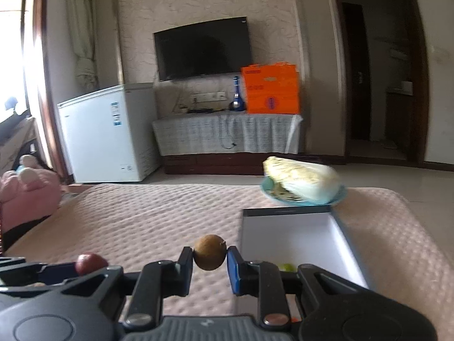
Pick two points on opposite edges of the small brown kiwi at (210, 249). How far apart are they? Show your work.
Physical size: about 2.3 cm
Opposite edges: (210, 234), (210, 270)
Size in pixels = 270 - 234 = 36 px
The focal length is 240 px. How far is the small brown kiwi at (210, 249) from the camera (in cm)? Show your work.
Depth = focal length * physical size / size in pixels = 240 * 2.3 / 36 = 15.3 cm
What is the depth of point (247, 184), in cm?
179.4
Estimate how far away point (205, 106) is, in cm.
218.3
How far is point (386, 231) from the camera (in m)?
0.357
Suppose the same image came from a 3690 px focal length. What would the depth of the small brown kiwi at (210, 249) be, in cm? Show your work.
Depth = focal length * physical size / size in pixels = 3690 * 2.3 / 36 = 235.8 cm
